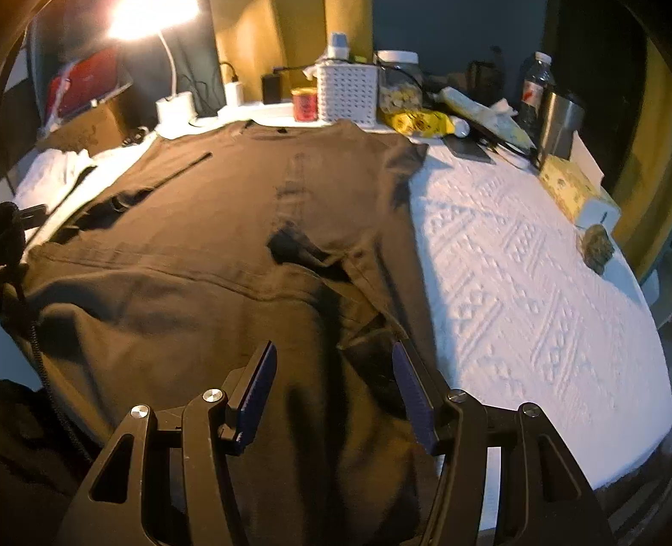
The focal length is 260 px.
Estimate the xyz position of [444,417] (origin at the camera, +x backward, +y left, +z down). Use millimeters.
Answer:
(-68, -34, 44)

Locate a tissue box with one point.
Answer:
(572, 189)

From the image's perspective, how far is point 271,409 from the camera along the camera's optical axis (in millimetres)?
115

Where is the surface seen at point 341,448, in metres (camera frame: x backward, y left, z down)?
(-0.110, -0.003, 0.087)

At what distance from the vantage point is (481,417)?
62 mm

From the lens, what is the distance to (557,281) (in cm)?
17.5

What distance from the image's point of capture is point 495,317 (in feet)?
0.52

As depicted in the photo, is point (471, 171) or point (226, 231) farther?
point (471, 171)

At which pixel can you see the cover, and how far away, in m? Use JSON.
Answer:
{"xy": [529, 296], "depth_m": 0.167}

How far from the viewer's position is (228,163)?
0.30 metres

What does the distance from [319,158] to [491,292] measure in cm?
23.3

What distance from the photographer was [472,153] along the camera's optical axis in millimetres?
330

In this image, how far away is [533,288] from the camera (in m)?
0.17

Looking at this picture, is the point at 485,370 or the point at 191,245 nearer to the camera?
the point at 485,370

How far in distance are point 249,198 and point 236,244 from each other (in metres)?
0.07

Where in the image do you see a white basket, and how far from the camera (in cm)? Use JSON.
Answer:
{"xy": [346, 93], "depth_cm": 35.1}

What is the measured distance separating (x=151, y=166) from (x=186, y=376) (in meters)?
0.35

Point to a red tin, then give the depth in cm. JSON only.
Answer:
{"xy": [305, 104], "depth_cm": 39.7}

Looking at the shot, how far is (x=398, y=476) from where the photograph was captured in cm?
9.7

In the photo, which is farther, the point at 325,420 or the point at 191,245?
the point at 191,245

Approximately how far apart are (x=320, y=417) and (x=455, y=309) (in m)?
0.11
